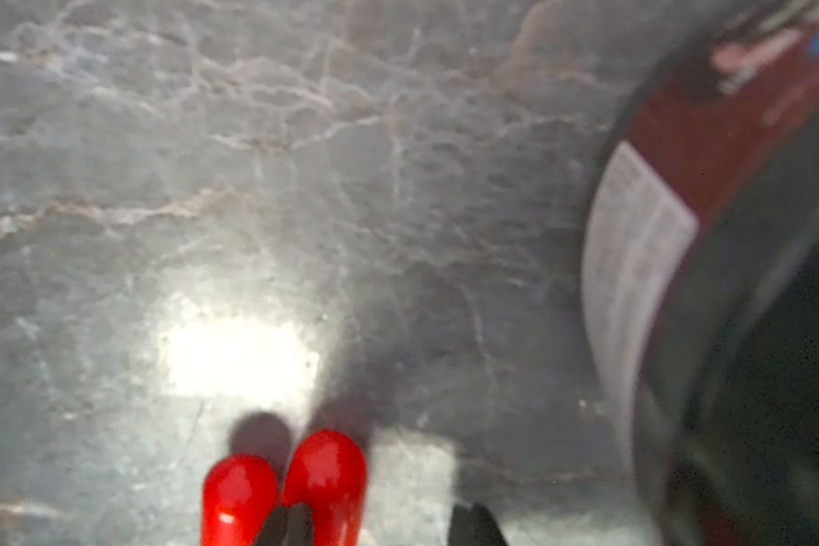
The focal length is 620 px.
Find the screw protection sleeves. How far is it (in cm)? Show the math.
Location: (327, 489)
Edges: (282, 492), (364, 509)
Apparent size = sqrt((364 - 282)^2 + (509 - 492)^2) = 84 px
Physical size ≈ 1.3 cm
Distance = focal length * physical size / apparent size = 620 * 1.3 / 84 = 9.6 cm
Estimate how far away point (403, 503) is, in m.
0.100
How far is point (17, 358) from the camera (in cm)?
10.3
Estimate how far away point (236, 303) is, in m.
0.094
